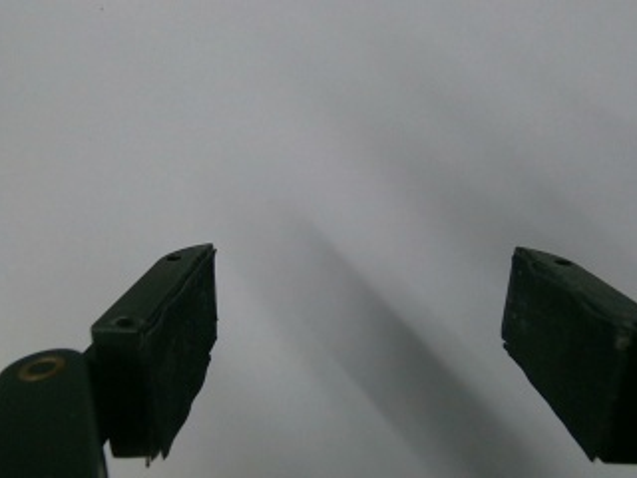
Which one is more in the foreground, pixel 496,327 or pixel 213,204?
Pixel 496,327 is closer to the camera.
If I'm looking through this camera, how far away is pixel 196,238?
Maybe 163 mm.
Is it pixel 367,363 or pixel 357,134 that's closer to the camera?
Pixel 367,363, by the look of it.
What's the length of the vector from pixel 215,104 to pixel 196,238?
Looks like 57 mm.
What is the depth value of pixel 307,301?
149 mm.
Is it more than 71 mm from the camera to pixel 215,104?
Yes.
